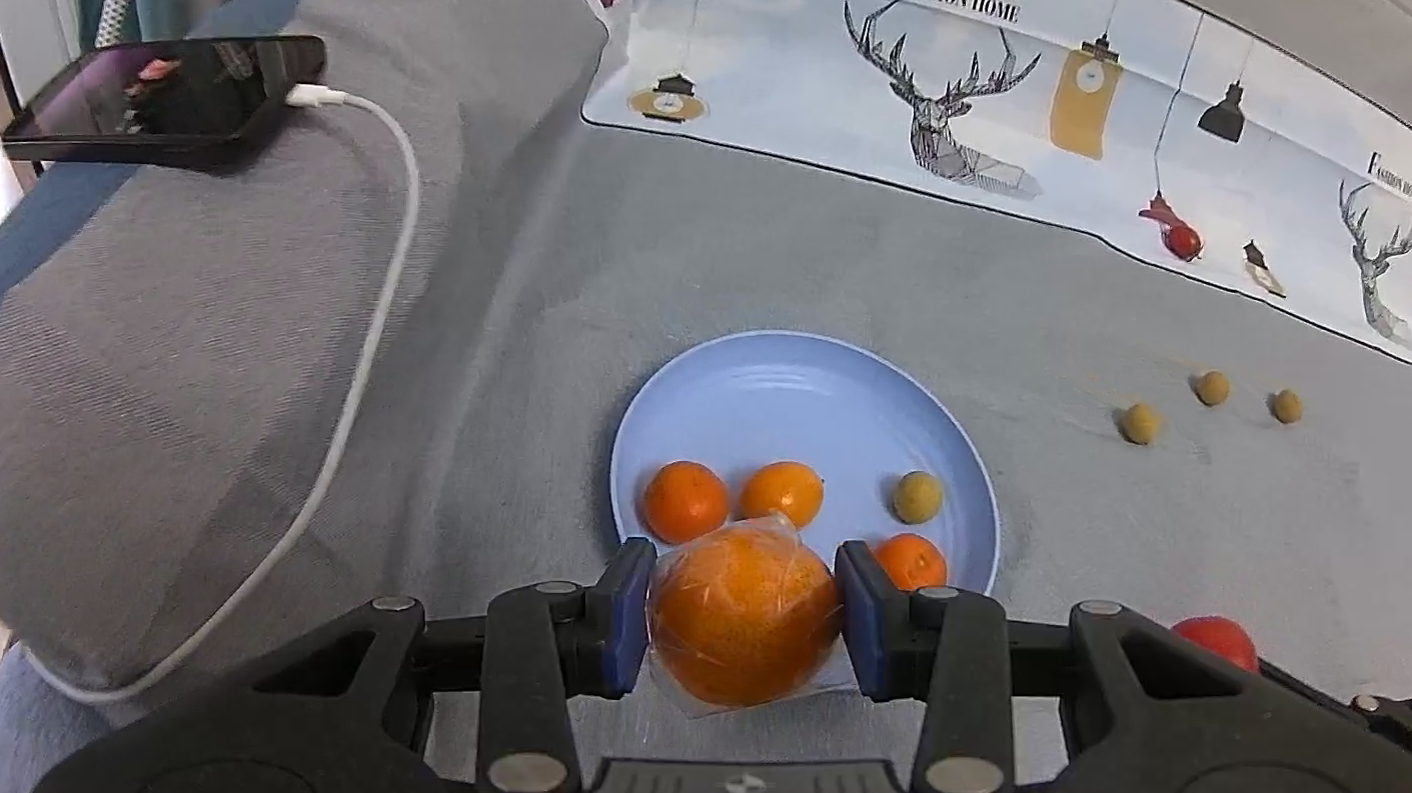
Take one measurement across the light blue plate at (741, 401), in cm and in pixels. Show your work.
Actual size ≈ 18.8 cm
Edges: (620, 423), (988, 476)
Size in pixels = √((988 − 620)² + (476 − 423)²) = 372 px
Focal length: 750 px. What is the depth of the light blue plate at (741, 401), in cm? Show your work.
Distance from the camera = focal length × actual size ÷ size in pixels = 750 × 18.8 ÷ 372 = 37.9 cm
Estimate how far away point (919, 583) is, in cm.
32.0
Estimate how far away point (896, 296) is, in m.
0.475
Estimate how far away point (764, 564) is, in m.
0.127
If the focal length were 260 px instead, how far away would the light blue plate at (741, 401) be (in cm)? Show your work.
Distance from the camera = focal length × actual size ÷ size in pixels = 260 × 18.8 ÷ 372 = 13.1 cm
